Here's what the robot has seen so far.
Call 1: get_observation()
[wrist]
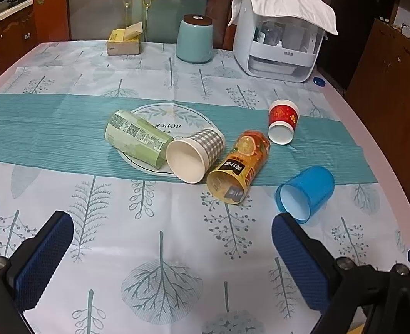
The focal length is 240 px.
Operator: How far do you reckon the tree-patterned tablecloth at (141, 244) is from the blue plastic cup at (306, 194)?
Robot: 24.6 cm.
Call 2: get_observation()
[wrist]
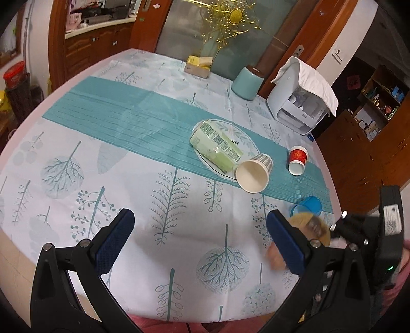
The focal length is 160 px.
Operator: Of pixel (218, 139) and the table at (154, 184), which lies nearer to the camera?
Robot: The table at (154, 184).
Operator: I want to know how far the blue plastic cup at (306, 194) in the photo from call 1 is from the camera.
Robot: 33.3 cm.
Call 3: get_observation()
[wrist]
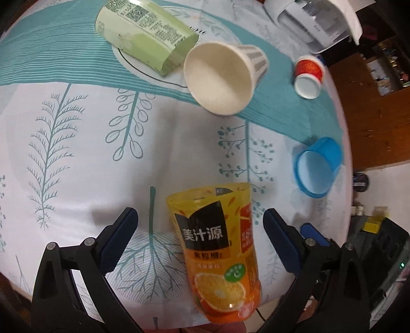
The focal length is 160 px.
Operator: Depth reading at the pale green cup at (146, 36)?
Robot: 9.8 cm.
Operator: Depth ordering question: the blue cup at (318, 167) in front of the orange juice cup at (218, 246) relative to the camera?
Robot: No.
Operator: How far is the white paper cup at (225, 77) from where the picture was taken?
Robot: 12.6 cm.
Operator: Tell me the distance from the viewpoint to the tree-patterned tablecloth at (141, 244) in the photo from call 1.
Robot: 30.3 cm.
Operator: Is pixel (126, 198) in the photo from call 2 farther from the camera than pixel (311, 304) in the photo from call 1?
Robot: Yes.
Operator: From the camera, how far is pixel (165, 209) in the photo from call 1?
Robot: 34.6 cm.
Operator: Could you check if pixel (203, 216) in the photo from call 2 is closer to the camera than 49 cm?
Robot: Yes.
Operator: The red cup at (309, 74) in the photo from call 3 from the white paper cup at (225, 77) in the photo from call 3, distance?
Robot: 20.7 cm.
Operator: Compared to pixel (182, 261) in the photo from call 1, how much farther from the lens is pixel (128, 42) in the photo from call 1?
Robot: 32.9 cm.
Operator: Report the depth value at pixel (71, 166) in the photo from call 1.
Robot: 35.7 cm.
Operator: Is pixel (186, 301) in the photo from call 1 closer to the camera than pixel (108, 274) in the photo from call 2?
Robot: No.
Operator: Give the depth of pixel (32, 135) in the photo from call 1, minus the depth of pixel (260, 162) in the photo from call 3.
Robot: 19.6 cm.
